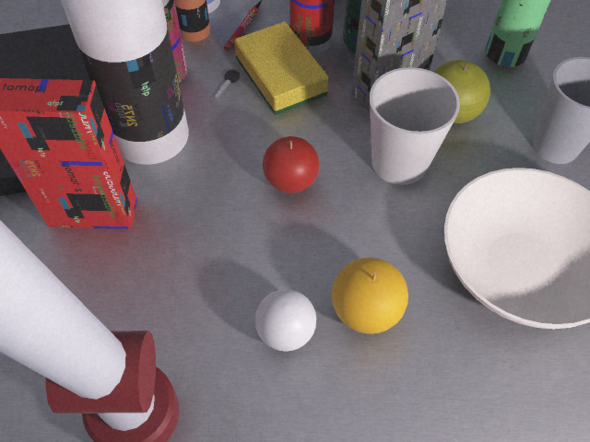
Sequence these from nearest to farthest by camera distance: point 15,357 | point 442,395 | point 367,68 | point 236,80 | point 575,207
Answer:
point 15,357 < point 442,395 < point 575,207 < point 367,68 < point 236,80

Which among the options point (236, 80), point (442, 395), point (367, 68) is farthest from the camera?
point (236, 80)

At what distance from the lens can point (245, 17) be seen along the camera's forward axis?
83.8 centimetres

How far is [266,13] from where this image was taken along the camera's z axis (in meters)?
0.86

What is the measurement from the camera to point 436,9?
68.2 centimetres

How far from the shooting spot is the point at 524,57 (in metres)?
0.79

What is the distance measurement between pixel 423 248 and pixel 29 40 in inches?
21.41

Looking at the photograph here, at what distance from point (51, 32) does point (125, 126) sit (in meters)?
0.23

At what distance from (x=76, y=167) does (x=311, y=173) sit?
0.23m

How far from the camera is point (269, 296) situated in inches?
22.68

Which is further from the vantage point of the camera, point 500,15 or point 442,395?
point 500,15

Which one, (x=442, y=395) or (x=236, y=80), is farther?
(x=236, y=80)

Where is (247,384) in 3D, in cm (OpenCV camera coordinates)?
(-4.4, 15.1, 57.9)

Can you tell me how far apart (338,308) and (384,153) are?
0.596 ft

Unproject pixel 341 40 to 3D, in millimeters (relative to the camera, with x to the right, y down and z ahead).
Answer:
(61, -239, 830)

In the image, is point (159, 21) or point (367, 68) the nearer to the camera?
point (159, 21)

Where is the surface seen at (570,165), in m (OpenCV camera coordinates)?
(0.315, -0.064, 0.719)

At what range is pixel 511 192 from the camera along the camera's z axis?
0.67m

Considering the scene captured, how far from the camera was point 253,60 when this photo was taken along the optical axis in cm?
76.3

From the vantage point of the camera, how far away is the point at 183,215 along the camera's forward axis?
679mm

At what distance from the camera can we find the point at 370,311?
559mm

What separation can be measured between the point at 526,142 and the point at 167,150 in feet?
1.37

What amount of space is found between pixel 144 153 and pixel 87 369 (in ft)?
1.19
